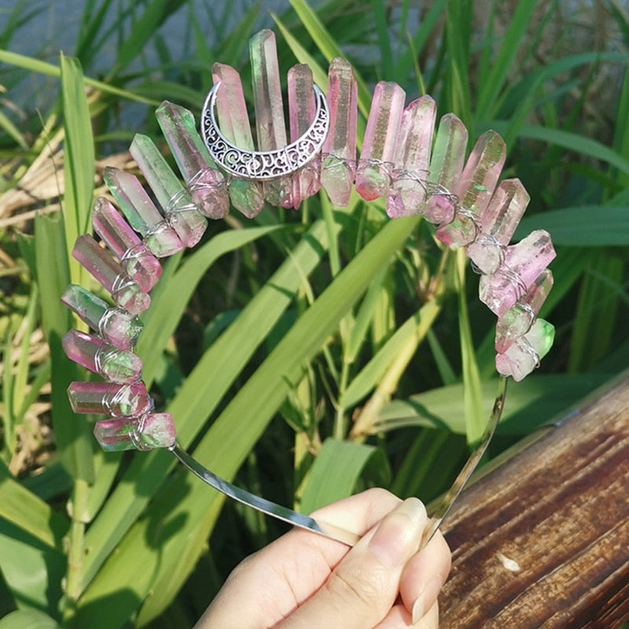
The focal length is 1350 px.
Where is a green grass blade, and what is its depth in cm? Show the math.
Position in the image: (237, 424)
Endpoints: (86, 623), (416, 217)
Size in pixels = √((416 − 86)² + (623 − 217)²) = 523 px
Actual size ≈ 17.7 cm
Depth = focal length × actual size ÷ size in pixels = 1350 × 17.7 ÷ 523 = 45.7 cm
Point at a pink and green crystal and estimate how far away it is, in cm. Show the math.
Position in the image: (270, 109)
Endpoints: (260, 31), (282, 207)
Size in pixels = √((282 − 260)² + (207 − 31)²) = 177 px
Actual size ≈ 5.2 cm
Depth = focal length × actual size ÷ size in pixels = 1350 × 5.2 ÷ 177 = 39.7 cm
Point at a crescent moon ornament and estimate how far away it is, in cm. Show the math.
Position in the image: (263, 159)
Endpoints: (207, 146), (325, 140)
Size in pixels = √((325 − 207)² + (146 − 140)²) = 118 px
Actual size ≈ 3.4 cm
Depth = focal length × actual size ÷ size in pixels = 1350 × 3.4 ÷ 118 = 38.9 cm
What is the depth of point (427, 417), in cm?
51.0
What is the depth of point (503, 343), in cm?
40.9
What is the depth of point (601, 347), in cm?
60.3
